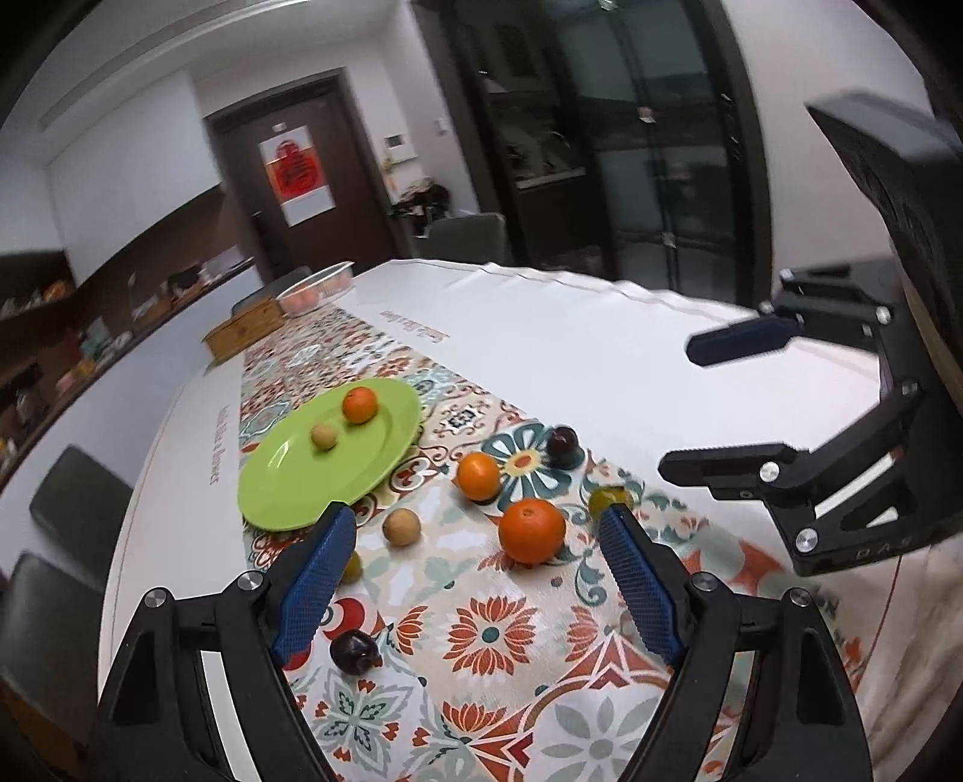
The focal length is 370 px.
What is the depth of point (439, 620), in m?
0.197
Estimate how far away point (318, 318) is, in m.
0.887
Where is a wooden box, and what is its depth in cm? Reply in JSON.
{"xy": [262, 319], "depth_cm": 95.3}
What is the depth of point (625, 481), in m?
0.241
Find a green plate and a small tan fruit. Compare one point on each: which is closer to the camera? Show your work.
Green plate: at (289, 482), depth: about 34.2 cm
Small tan fruit: at (402, 525), depth: about 23.9 cm
Comparison: 23.9 < 34.2
Answer: small tan fruit
